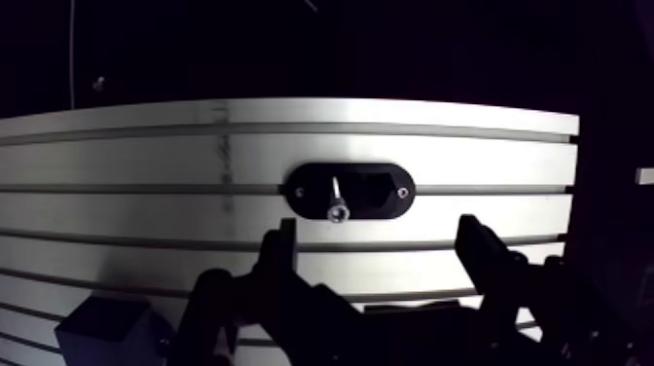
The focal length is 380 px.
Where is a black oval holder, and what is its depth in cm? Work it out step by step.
Position in the image: (375, 185)
Opposite edges: (280, 191), (416, 193)
Apparent span = √((416 - 280)² + (193 - 191)²) = 136 px
Actual span ≈ 10.9 cm
Depth = focal length · actual span / apparent span = 380 · 10.9 / 136 = 30.5 cm
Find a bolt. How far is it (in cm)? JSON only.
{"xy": [336, 200], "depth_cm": 25.7}
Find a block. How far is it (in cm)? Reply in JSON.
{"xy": [102, 325], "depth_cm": 27.7}
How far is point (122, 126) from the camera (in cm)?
29.0
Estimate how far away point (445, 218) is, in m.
0.309
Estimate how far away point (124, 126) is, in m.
0.290
